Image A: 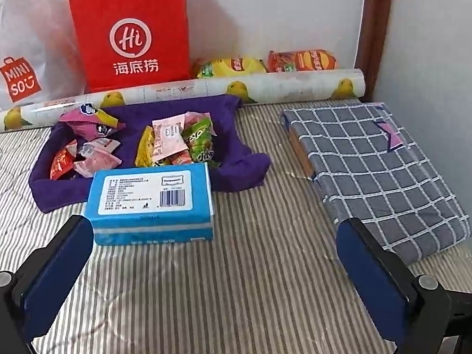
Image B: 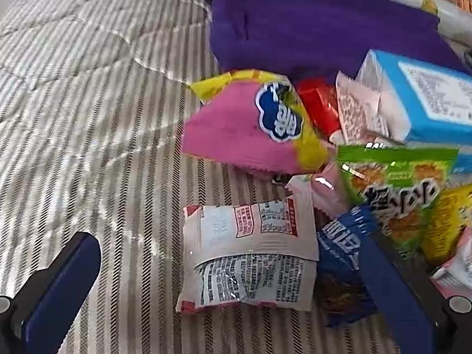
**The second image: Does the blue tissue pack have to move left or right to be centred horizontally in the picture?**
left

